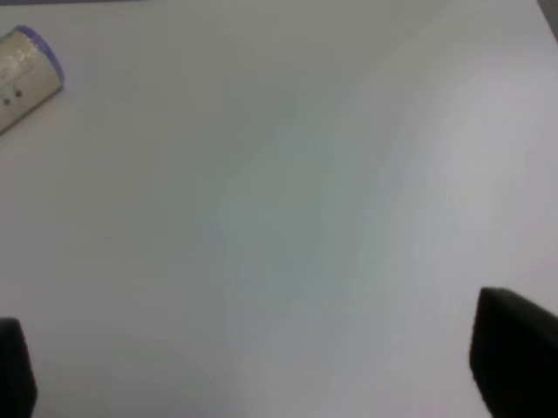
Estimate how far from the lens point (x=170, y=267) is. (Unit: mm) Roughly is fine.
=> 415
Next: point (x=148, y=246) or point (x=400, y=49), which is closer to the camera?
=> point (x=148, y=246)
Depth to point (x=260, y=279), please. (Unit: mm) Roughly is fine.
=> 410
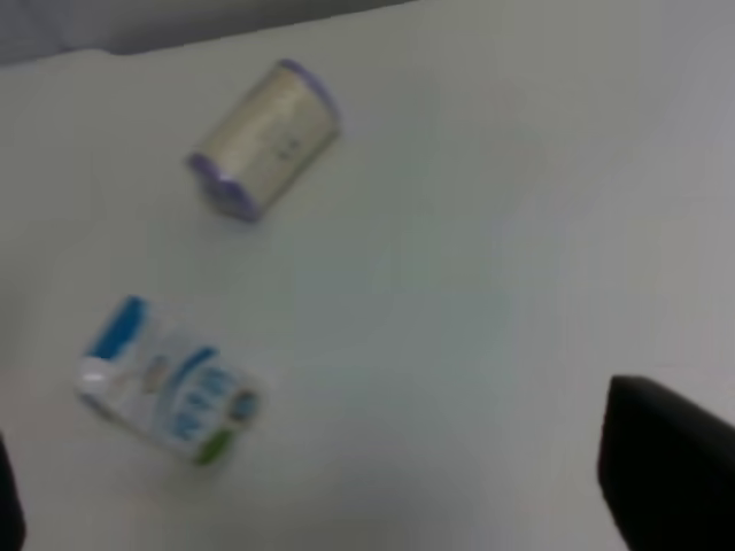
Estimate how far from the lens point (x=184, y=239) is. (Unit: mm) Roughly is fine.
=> 544
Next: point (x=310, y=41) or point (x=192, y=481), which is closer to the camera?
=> point (x=192, y=481)
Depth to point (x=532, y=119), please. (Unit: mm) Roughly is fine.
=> 510
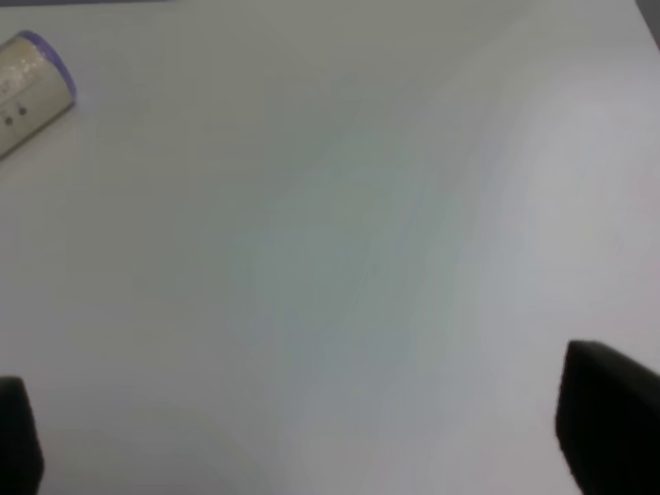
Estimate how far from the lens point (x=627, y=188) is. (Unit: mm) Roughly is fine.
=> 478
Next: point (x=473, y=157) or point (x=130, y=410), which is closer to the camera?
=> point (x=130, y=410)
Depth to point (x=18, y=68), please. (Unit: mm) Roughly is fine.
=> 453
